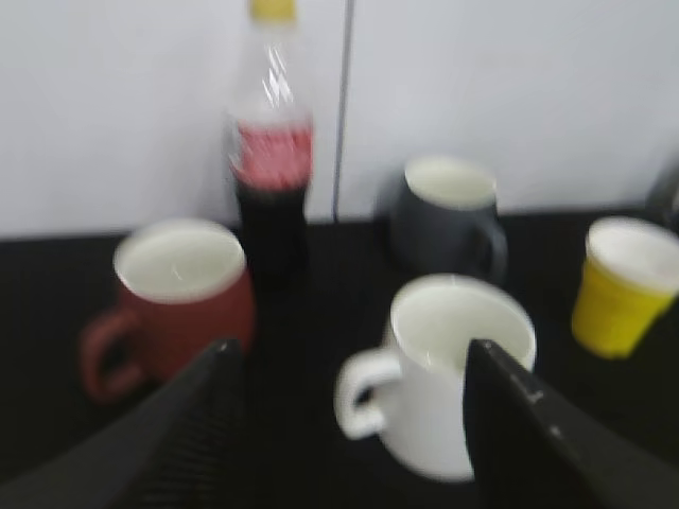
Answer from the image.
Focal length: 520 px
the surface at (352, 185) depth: 0.512 m
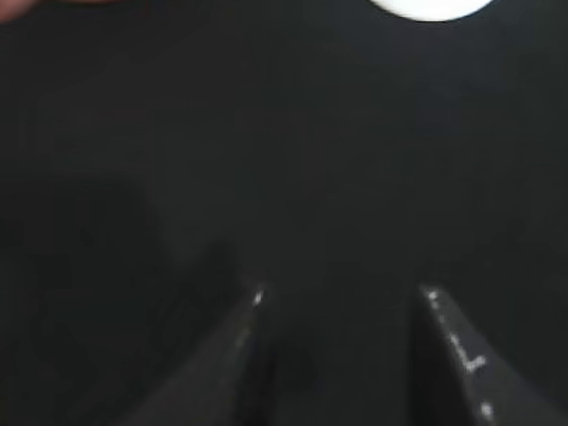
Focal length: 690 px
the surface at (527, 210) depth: 0.320 m
